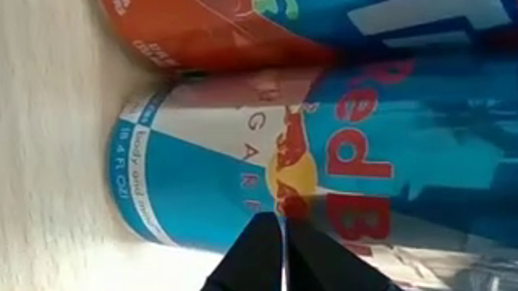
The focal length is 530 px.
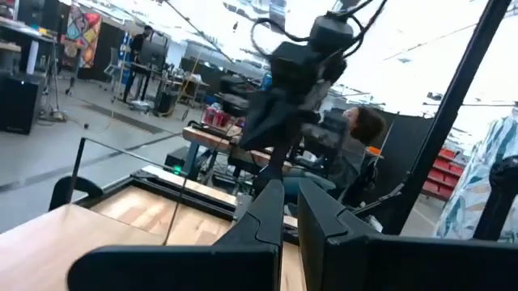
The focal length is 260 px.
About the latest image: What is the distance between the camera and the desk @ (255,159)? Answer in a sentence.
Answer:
The desk @ (255,159) sits about 71.1in away.
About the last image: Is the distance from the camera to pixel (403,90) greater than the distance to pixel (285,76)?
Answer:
Yes.
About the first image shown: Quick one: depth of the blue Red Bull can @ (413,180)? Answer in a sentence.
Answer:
I'd say 3.8in.
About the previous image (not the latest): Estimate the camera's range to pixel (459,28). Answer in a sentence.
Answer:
Its depth is about 3.8in.
